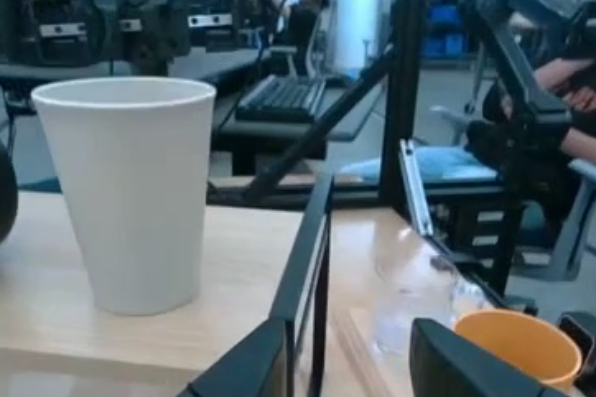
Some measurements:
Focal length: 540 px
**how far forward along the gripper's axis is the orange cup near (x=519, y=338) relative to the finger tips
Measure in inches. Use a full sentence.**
The axial distance from the jaws to the orange cup near (x=519, y=338) is 9.0 inches.

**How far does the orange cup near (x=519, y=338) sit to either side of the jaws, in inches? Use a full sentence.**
The horizontal offset in the image from the tool tip to the orange cup near (x=519, y=338) is 5.4 inches right.

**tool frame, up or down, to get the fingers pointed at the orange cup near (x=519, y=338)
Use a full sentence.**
For pointing at the orange cup near (x=519, y=338), the required vertical shift in the end effector's frame is down.

